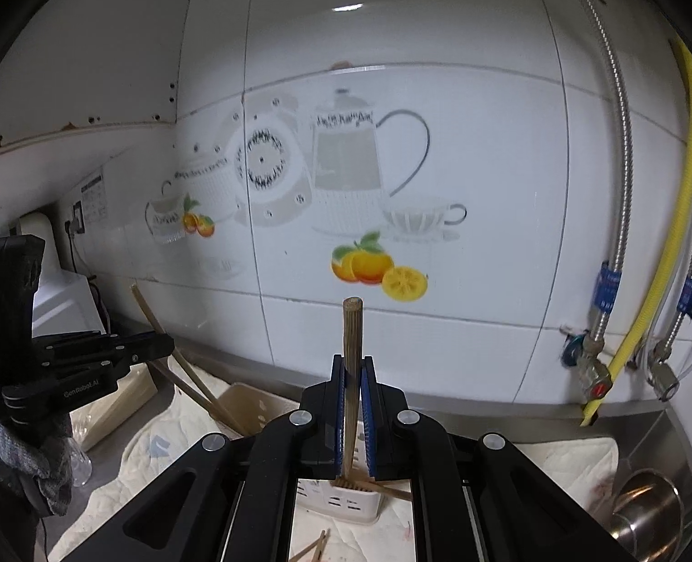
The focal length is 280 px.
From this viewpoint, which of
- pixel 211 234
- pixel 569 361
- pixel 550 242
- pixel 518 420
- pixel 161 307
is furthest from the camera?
pixel 161 307

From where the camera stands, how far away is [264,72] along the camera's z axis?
0.764 feet

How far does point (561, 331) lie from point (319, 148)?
1.037ft

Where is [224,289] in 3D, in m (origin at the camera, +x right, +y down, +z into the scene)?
(-0.168, 0.011, 0.360)

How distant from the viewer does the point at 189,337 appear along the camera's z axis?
43.7 centimetres

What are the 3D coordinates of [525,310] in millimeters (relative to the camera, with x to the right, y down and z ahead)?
(182, 28, 240)

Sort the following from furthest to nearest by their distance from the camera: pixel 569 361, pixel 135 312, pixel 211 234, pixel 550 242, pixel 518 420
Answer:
pixel 135 312 → pixel 211 234 → pixel 518 420 → pixel 569 361 → pixel 550 242

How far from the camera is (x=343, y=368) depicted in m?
0.112

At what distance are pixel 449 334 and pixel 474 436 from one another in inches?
5.87

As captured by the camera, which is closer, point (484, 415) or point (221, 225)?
point (484, 415)

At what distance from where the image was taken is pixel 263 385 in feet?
1.183

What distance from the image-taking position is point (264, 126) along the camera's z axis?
0.257 m

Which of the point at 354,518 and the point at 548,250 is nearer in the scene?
the point at 548,250

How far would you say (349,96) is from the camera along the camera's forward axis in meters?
0.222

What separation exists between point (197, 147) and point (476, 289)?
368 mm

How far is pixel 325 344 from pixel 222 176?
9.51 inches

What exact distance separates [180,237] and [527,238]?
43.2 cm

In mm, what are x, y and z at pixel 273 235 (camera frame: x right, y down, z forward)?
(-81, -51, 303)

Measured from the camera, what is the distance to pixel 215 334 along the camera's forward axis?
0.403 metres

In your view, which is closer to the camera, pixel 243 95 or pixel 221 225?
pixel 243 95

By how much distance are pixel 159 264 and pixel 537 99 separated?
0.549m

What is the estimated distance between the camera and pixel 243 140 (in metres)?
0.270

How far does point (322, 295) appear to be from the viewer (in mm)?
311
